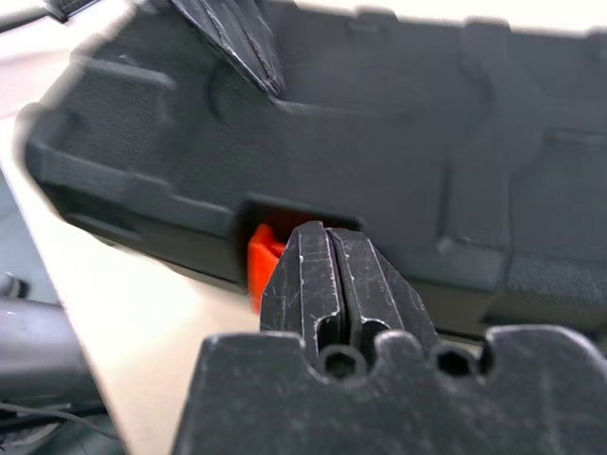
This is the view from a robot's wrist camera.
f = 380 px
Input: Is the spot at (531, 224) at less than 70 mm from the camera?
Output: no
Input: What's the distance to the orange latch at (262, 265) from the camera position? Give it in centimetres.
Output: 11.5 cm
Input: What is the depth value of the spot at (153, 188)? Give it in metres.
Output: 0.121 m
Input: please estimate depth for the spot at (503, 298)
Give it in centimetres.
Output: 10.0 cm
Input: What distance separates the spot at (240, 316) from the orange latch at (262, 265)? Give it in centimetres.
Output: 5.4 cm
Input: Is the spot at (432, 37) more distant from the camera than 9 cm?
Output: yes
